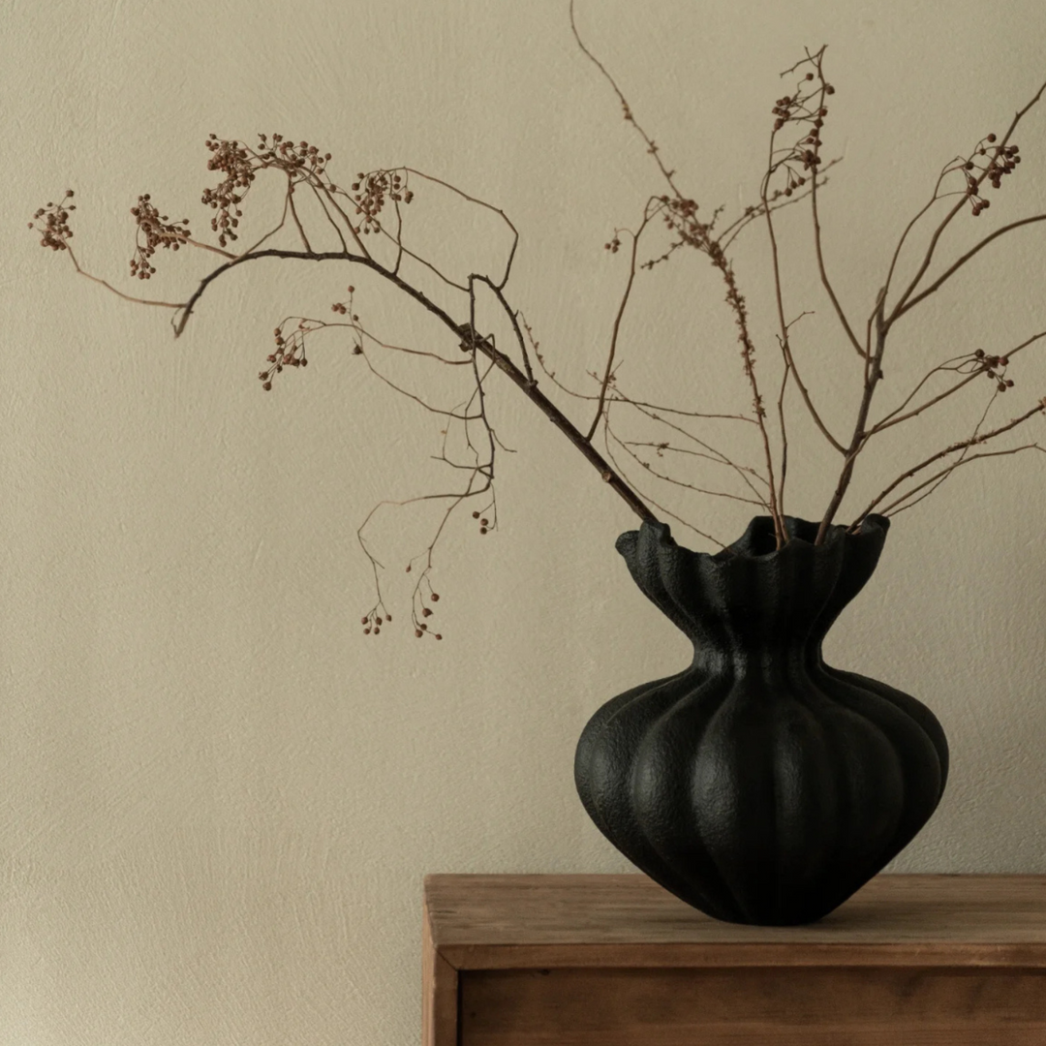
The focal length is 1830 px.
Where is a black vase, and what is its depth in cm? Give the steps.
Location: (759, 732)
Edges: (753, 522), (769, 924)
Size in pixels = √((769 − 753)² + (924 − 522)²) = 402 px
Physical size ≈ 28.4 cm
Depth = focal length × physical size ÷ size in pixels = 1830 × 28.4 ÷ 402 = 129.3 cm
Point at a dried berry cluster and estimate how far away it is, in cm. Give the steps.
Location: (230, 186)
Edges: (224, 246), (231, 141)
Size in pixels = √((231 − 224)² + (246 − 141)²) = 105 px
Physical size ≈ 7.3 cm
Depth = focal length × physical size ÷ size in pixels = 1830 × 7.3 ÷ 105 = 127.2 cm
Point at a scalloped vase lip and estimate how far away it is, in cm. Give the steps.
Location: (759, 532)
Edges: (615, 546), (887, 530)
Size in pixels = √((887 − 615)² + (546 − 530)²) = 272 px
Physical size ≈ 19.8 cm
Depth = focal length × physical size ÷ size in pixels = 1830 × 19.8 ÷ 272 = 133.2 cm
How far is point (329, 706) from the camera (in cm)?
155.9
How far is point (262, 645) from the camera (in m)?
1.56
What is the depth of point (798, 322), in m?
1.61
